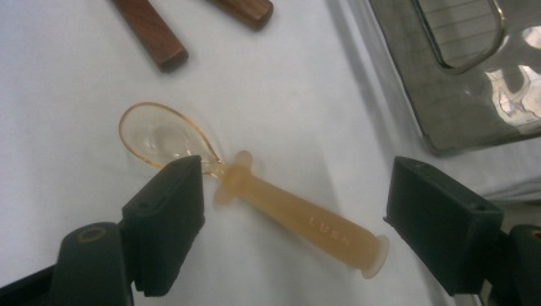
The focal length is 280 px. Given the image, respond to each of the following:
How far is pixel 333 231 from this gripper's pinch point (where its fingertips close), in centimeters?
3.4

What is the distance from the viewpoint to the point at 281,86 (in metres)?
0.15

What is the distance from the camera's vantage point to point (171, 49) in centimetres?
13.4

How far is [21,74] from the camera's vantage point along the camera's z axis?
0.14 metres

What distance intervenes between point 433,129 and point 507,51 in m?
0.05

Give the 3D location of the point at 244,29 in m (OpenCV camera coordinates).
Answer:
(-0.014, -0.067, 0.150)

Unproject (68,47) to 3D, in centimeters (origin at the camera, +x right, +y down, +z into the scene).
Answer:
(-10.3, -5.4, 14.0)

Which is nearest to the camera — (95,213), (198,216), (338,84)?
(198,216)

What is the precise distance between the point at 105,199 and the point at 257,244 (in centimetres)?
7.4

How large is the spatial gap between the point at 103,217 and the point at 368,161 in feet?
0.43

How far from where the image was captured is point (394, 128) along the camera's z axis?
14.8cm

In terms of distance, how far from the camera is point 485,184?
147mm

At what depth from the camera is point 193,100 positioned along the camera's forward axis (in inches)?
5.55

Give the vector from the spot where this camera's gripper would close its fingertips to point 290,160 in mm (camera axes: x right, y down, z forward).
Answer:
(1, -3, 28)

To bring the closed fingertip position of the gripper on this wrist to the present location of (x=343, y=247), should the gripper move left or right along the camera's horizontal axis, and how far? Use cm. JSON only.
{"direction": "right", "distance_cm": 2.3}

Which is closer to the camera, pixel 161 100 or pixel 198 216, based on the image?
pixel 198 216

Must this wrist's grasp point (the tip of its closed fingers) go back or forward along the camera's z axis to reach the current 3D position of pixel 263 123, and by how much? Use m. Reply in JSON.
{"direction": "forward", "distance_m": 0.030}

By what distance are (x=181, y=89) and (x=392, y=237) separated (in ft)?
0.43

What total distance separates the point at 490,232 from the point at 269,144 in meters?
0.10

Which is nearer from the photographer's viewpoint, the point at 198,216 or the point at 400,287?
the point at 198,216

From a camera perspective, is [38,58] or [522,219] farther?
[38,58]

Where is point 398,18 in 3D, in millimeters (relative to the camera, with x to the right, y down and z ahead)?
(64, -67, 138)

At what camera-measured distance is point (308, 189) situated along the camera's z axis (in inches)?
5.45

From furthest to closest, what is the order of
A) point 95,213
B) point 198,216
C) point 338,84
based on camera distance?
point 338,84
point 95,213
point 198,216

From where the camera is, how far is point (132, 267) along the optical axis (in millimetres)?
66

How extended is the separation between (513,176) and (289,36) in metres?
0.14

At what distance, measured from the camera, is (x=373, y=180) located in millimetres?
142
